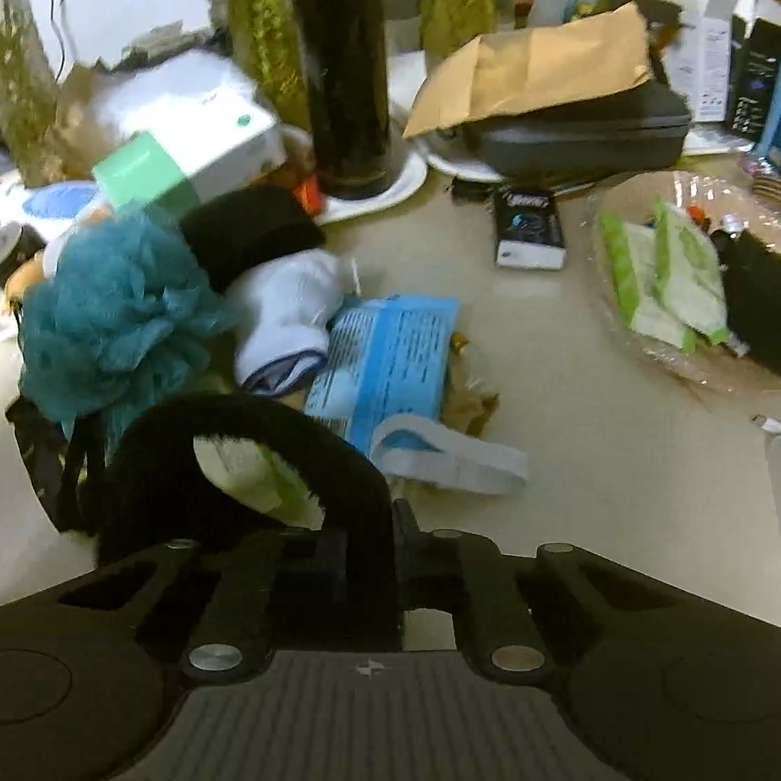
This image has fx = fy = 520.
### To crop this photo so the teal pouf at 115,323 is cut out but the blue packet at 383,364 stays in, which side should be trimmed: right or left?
left

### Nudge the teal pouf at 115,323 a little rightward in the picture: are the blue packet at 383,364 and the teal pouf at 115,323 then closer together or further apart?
closer together

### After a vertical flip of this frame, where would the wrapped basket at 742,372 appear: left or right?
right

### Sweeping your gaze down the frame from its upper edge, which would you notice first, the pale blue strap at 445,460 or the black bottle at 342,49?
the black bottle

